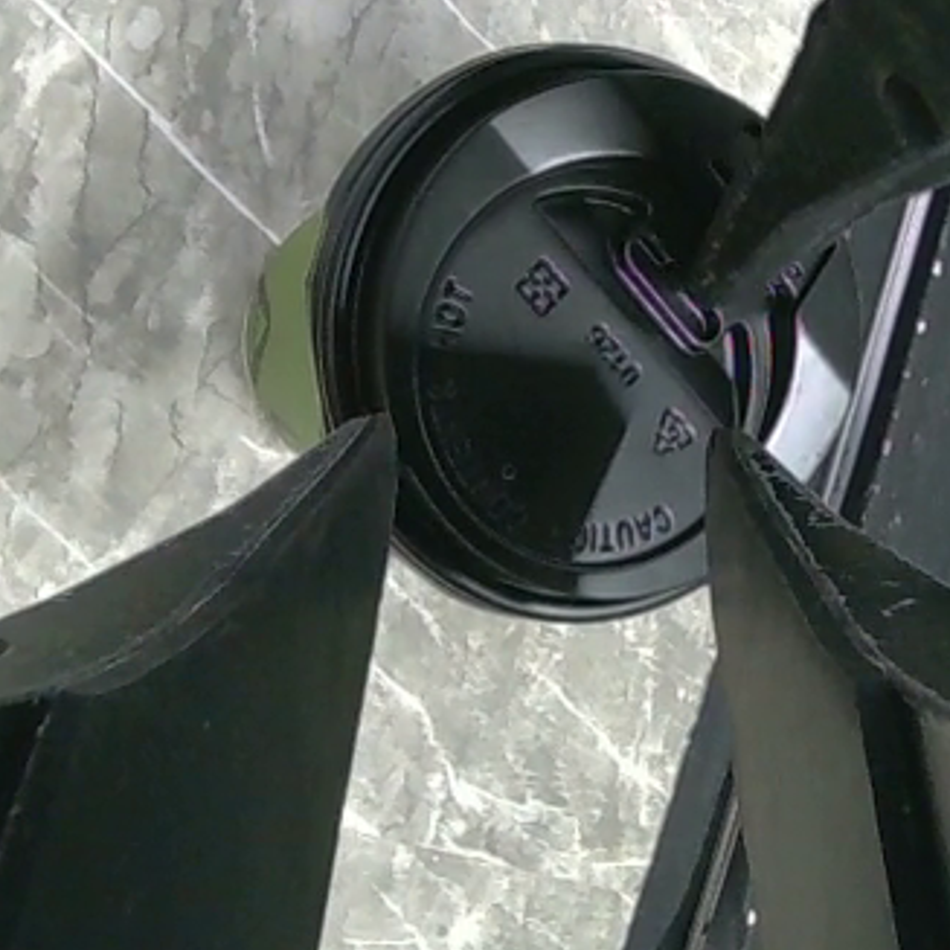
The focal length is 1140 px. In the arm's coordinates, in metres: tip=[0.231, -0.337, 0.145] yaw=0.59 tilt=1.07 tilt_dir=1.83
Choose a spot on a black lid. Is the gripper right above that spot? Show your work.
Black lid: pixel (495, 306)
Where the gripper would land: (505, 448)
Error right in the image ≈ -0.002 m
Error up in the image ≈ 0.020 m
Image right, in the arm's axes = (cos(yaw), sin(yaw)) = (cos(0.59), sin(0.59)) = (0.831, 0.556)
Image up, in the arm's axes = (-sin(yaw), cos(yaw)) = (-0.556, 0.831)
Move = error right × image right + error up × image up = -0.002 × (0.831, 0.556) + 0.020 × (-0.556, 0.831) = (-0.013, 0.016) m
New position = tip + move = (0.231, -0.337) + (-0.013, 0.016) = (0.218, -0.321) m
Length of the move = √((-0.013)² + 0.016²) = 0.021 m
Lined up (within 0.02 m)? 0.021 ≥ 0.02, so no
